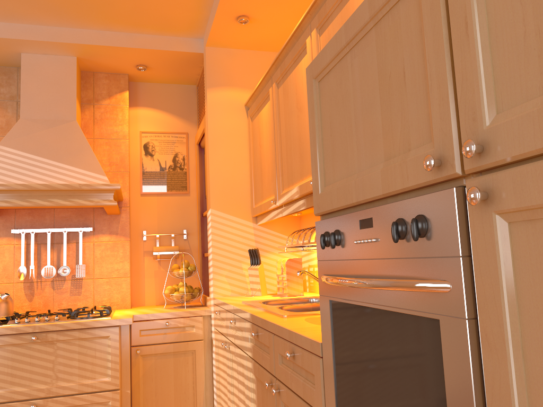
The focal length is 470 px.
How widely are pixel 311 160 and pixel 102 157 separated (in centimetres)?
252

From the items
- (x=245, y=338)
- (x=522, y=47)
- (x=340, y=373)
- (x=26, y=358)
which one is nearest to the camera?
(x=522, y=47)

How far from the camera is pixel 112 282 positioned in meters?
3.30

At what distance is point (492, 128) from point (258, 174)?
234cm

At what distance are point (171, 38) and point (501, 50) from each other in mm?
2887

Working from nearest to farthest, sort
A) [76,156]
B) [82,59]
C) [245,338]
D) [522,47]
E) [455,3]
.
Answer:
1. [522,47]
2. [455,3]
3. [245,338]
4. [76,156]
5. [82,59]

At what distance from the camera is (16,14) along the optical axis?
2812 millimetres

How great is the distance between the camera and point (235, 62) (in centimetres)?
317

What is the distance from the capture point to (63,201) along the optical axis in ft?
9.15

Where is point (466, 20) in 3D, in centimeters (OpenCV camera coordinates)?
(28, -26, 66)

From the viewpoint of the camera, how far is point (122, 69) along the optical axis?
3421mm

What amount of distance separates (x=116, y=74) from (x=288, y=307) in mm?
2328

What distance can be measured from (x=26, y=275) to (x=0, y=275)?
156 mm

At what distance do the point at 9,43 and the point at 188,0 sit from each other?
1190 millimetres

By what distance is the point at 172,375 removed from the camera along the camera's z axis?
9.55 ft

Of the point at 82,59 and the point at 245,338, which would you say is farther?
the point at 82,59

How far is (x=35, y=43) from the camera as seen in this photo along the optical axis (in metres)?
2.97

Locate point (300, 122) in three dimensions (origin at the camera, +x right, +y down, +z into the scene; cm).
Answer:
(13, -37, 217)

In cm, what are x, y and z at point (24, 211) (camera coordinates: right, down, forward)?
(-168, 6, 320)

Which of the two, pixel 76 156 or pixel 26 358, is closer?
pixel 26 358

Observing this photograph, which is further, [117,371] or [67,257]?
[67,257]

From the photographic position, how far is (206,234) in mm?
3668

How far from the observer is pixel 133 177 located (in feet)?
11.7
